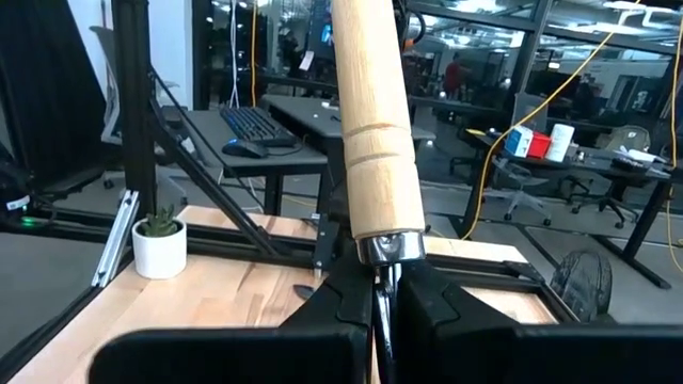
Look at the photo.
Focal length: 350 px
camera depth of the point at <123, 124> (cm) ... 51
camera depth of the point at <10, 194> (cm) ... 58
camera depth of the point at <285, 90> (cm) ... 336
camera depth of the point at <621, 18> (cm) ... 324
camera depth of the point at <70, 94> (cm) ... 248
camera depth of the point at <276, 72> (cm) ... 335
